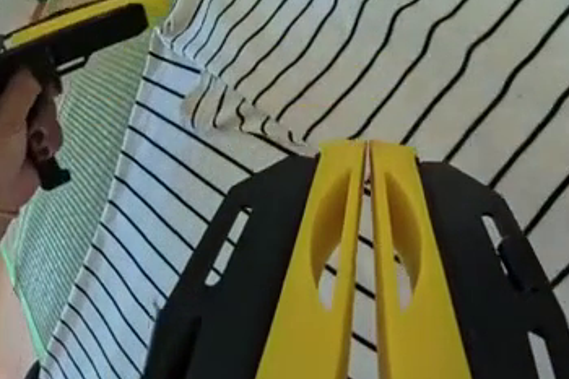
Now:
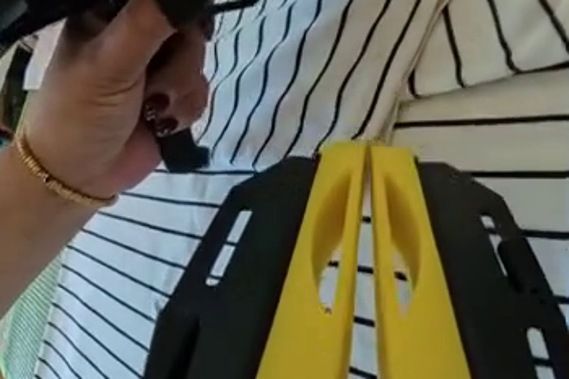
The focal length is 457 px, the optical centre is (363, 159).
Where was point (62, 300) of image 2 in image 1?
[107, 248]
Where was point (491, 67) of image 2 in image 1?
out of view
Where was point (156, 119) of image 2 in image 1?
moved
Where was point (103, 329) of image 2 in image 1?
hidden
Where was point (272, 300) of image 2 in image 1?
on the gripper
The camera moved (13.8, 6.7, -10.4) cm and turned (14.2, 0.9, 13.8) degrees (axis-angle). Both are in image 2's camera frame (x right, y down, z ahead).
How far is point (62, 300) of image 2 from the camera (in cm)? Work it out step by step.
Same point in image 1: (107, 248)
Lens distortion: too large to triangulate
Estimated depth ≈ 44.6 cm
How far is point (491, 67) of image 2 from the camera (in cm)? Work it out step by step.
Same point in image 1: out of view, so can't triangulate
Estimated depth ≈ 19.9 cm
